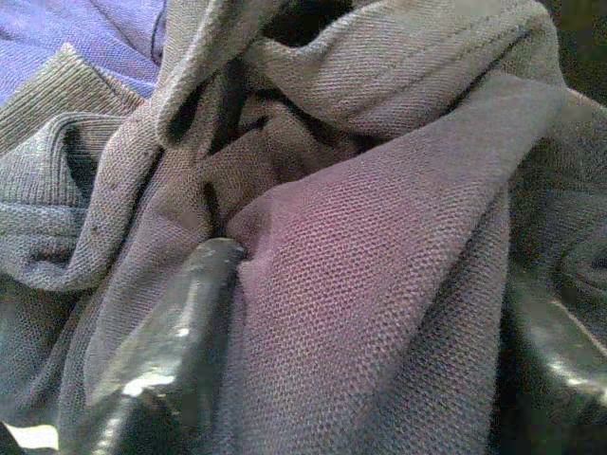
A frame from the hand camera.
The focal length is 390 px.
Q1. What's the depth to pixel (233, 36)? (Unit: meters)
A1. 0.07 m

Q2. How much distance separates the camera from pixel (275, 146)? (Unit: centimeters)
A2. 10 cm

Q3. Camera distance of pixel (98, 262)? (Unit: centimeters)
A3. 10 cm

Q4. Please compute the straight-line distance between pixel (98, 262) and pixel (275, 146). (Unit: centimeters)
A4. 5 cm

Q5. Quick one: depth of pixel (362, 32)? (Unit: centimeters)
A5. 7 cm

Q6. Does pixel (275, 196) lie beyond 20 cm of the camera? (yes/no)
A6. no

